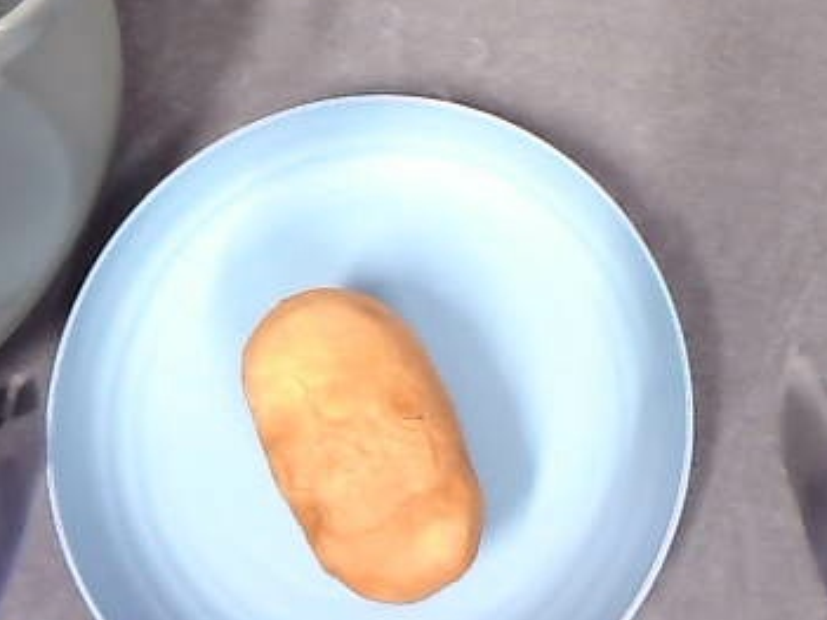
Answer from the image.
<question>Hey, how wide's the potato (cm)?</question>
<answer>About 5.2 centimetres</answer>
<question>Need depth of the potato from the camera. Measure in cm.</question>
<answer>About 29.1 centimetres</answer>
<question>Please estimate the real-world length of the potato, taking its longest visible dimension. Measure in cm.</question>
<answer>About 9.0 centimetres</answer>
